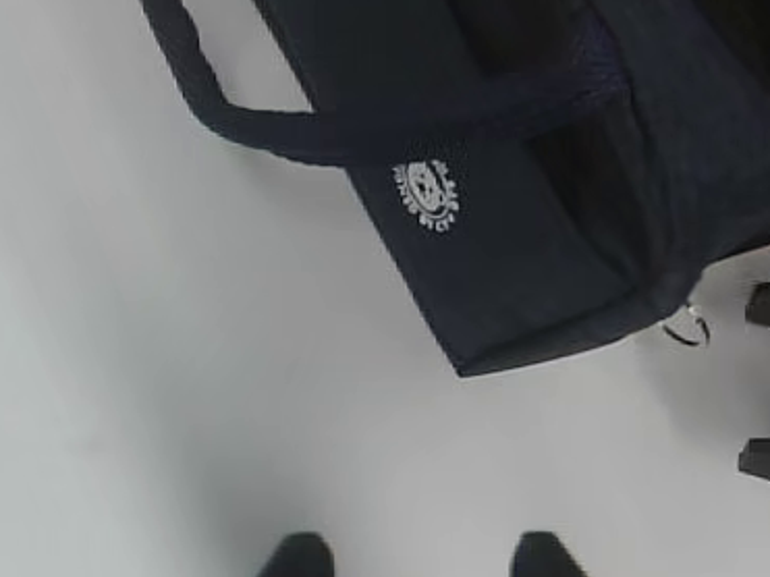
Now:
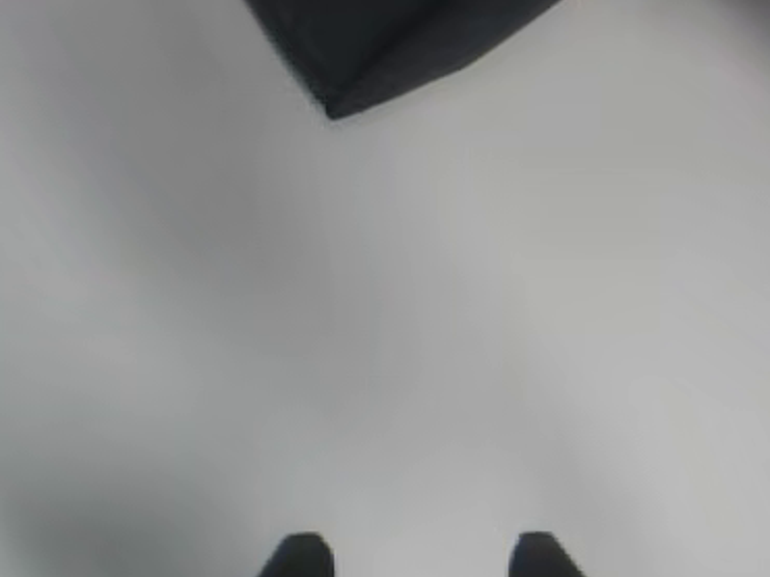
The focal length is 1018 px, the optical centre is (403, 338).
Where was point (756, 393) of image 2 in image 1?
[709, 572]
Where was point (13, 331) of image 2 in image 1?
[251, 491]
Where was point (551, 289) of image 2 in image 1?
[577, 492]
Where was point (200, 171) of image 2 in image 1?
[367, 403]
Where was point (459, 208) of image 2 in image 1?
[522, 436]
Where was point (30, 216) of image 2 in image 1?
[267, 424]
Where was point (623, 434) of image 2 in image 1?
out of view
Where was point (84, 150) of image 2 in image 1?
[302, 387]
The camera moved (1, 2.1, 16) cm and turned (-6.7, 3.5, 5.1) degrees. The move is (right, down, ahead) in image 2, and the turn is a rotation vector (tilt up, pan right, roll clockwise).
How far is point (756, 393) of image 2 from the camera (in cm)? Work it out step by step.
Same point in image 1: (709, 572)
Lens distortion: small
Without the rotation = (709, 572) rotated by (6.7, -3.5, -5.1) degrees = (651, 422)
Disparity in x = 651 − 756 = -105 px
Pixels from centre = 651 − 403 = 248 px
Depth = (focal length × move right − pixels from centre × move ahead) ÷ disparity = (1018 × 1 − 248 × 16) ÷ (-105) = (1018 − 3968) ÷ (-105) = -2950 ÷ (-105) = 28.1 cm
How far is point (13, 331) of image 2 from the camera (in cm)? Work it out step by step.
Same point in image 1: (251, 491)
Lens distortion: small
Without the rotation = (251, 491) rotated by (6.7, -3.5, -5.1) degrees = (198, 388)
Disparity in x = 198 − 13 = 185 px
Pixels from centre = 198 − 403 = -205 px
Depth = (focal length × move right − pixels from centre × move ahead) ÷ disparity = (1018 × 1 − (-205) × 16) ÷ 185 = (1018 − (-3280)) ÷ 185 = 4298 ÷ 185 = 23.2 cm
